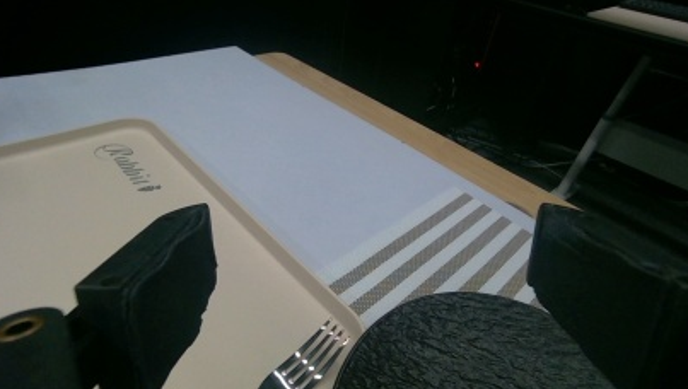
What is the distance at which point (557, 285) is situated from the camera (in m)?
0.079

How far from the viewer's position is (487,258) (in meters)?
0.329

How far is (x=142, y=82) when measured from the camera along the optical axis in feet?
1.706

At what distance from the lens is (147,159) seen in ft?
1.237

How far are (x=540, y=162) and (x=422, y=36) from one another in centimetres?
84.1

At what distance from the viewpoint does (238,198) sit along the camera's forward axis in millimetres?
352

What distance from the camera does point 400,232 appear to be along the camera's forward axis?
1.122 feet

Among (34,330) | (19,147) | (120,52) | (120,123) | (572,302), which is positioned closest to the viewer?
(34,330)

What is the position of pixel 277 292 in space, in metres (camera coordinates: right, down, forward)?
(-0.049, 0.072, 0.271)

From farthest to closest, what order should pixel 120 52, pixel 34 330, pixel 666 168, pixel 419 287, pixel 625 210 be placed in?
pixel 625 210
pixel 666 168
pixel 120 52
pixel 419 287
pixel 34 330

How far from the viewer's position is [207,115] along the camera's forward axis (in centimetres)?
47.0

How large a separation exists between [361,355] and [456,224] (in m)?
0.185

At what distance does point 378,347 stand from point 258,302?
0.297ft

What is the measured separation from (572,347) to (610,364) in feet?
0.720

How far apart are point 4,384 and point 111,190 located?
1.103ft

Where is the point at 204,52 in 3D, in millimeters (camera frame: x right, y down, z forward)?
(-244, -248, 641)

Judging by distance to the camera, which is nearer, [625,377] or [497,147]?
[625,377]

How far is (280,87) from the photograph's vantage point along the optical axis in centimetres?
56.3

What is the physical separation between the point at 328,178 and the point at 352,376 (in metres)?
0.222

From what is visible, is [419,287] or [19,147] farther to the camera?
[19,147]

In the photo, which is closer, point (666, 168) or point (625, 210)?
point (666, 168)

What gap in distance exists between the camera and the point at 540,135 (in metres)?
1.796

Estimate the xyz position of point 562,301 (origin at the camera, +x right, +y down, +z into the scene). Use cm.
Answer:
(4.5, 2.2, 7.7)
